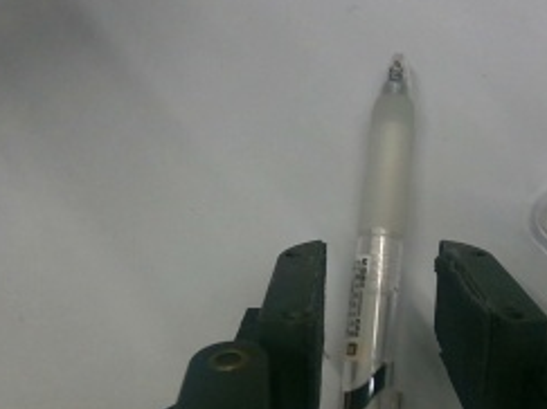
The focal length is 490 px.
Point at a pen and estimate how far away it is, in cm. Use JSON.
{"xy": [370, 398], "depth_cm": 10.6}
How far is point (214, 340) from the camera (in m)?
0.124
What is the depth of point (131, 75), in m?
0.153
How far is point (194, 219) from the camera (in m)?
0.136
